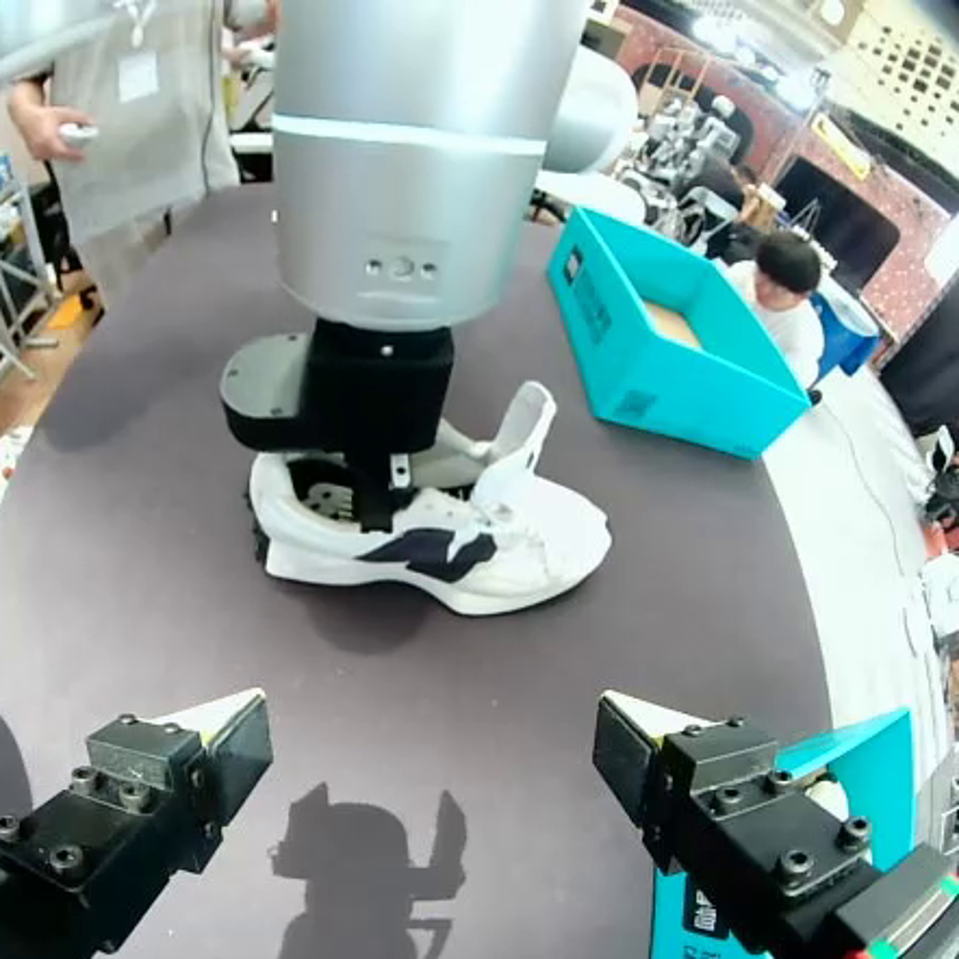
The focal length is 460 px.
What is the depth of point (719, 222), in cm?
253.3
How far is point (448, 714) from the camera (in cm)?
32.4
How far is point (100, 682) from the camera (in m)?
0.270
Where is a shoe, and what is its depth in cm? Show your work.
Position in the image: (502, 547)
Edge pixels: (265, 565), (561, 487)
Span in the image = √((561 − 265)² + (565 − 487)²) = 306 px
Physical span ≈ 24.1 cm
Distance = focal length × physical span / span in the image = 460 × 24.1 / 306 = 36.2 cm
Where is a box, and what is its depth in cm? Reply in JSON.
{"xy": [699, 374], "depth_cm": 42.7}
